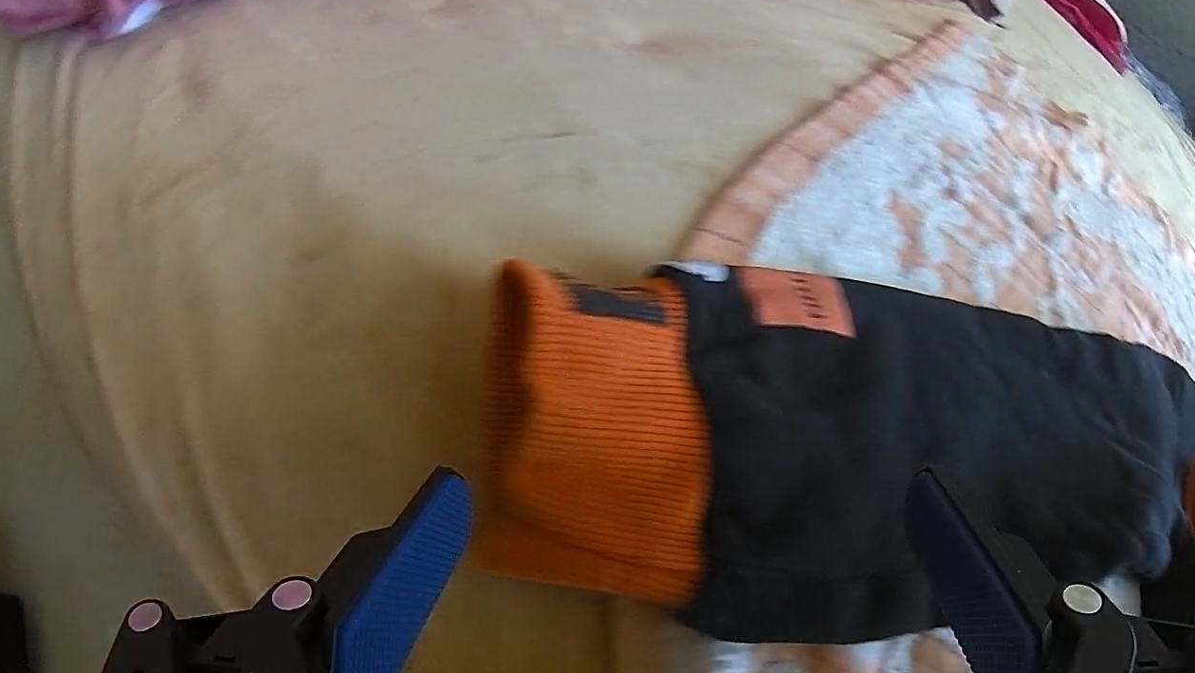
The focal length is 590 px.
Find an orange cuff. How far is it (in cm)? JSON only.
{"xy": [597, 442], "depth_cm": 12.3}
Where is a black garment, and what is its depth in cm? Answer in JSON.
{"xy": [1072, 434], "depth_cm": 21.3}
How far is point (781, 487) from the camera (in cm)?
14.3
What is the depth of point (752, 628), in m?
0.126
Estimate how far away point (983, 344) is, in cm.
22.5
